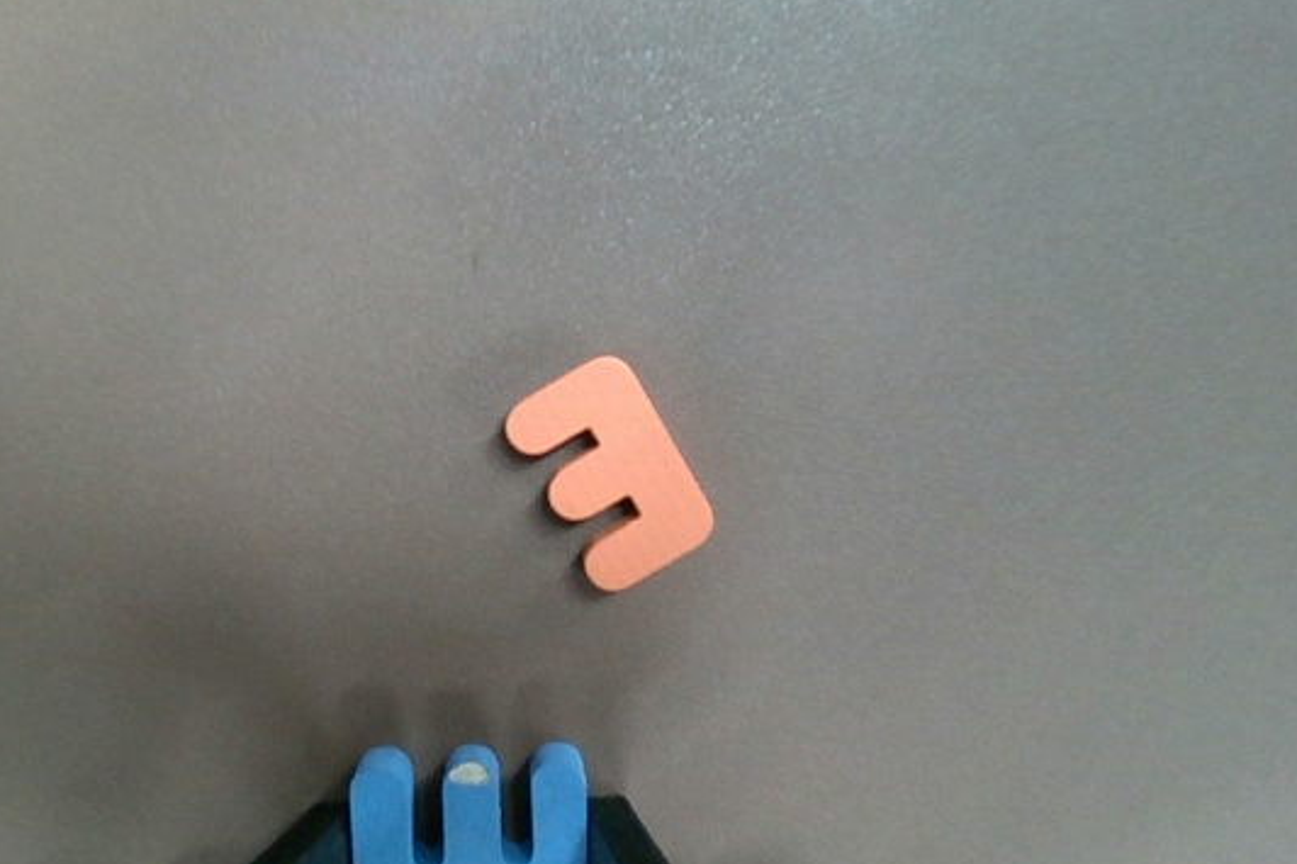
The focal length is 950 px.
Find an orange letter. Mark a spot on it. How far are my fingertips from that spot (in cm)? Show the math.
Where the fingertips would meet: pixel (468, 838), depth: about 16.4 cm
Orange letter: pixel (611, 475), depth: about 13.7 cm
Ahead = object depth - fingertip depth = 13.7 - 16.4 = -2.7 cm
Right of the fingertips: about 2.3 cm
Down from the fingertips: about -6.3 cm
Distance = sqrt(ahead^2 + right^2 + down^2) = sqrt((-2.7)^2 + 2.3^2 + (-6.3)^2) = 7.2 cm
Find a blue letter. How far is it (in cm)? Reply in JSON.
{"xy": [470, 828], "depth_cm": 13.9}
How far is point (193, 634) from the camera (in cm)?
14.7
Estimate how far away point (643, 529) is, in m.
0.138
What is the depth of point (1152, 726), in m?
0.153
